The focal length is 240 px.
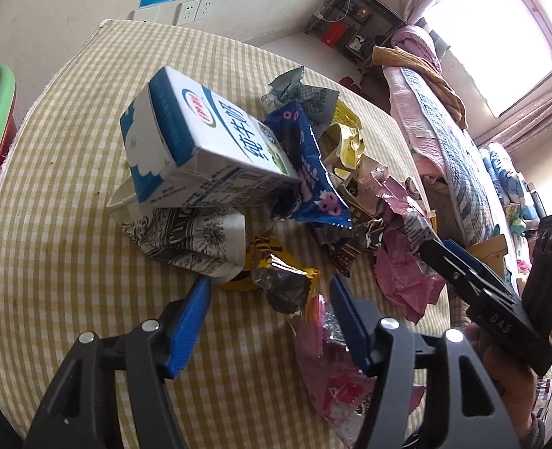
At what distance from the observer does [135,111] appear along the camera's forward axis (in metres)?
0.08

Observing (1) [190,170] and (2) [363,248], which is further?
(2) [363,248]

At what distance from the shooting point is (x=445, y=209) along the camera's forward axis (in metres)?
0.44

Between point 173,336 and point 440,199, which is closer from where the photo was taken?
point 173,336

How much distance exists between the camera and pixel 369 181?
8.17 inches

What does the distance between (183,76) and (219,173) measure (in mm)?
50

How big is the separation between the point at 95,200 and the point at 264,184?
113mm

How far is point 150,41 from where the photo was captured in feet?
0.62

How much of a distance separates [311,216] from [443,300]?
0.959 feet

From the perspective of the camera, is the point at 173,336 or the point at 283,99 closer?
the point at 173,336

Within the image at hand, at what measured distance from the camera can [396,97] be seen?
2.276 feet

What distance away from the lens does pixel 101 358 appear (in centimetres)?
5.3

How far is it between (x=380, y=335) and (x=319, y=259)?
0.388ft

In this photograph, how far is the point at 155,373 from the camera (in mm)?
50

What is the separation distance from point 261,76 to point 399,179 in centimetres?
24.0

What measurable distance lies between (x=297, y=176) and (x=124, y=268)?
4.87 inches

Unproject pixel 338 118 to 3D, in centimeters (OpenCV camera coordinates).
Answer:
(6.4, -10.7, 21.6)

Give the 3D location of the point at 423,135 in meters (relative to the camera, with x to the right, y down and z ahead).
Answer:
(0.362, -0.215, 0.461)

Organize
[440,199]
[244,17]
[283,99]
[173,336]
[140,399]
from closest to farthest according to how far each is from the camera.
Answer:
[140,399], [173,336], [283,99], [440,199], [244,17]

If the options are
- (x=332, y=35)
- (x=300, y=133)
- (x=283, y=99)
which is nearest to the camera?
(x=300, y=133)

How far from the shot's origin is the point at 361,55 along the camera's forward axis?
1.74m

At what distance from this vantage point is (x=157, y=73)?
74 millimetres

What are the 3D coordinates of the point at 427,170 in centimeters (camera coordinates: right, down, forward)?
(31.4, -11.0, 40.3)
